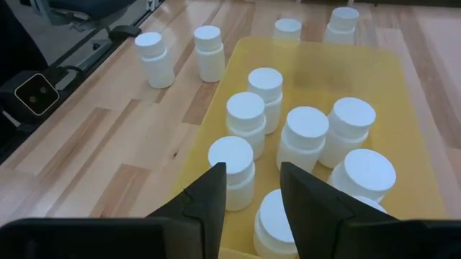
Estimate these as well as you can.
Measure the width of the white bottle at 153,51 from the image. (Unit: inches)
The width across the white bottle at 153,51 works out to 1.4in.

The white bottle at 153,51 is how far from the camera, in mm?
Along the camera's viewing axis, the white bottle at 153,51 is 302mm out.

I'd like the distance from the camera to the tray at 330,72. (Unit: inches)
The tray at 330,72 sits 12.2in from the camera.

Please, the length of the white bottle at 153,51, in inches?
The object referred to as the white bottle at 153,51 is roughly 3.0in long.

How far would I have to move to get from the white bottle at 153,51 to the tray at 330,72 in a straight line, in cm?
The Euclidean distance from the white bottle at 153,51 to the tray at 330,72 measures 23.3cm.

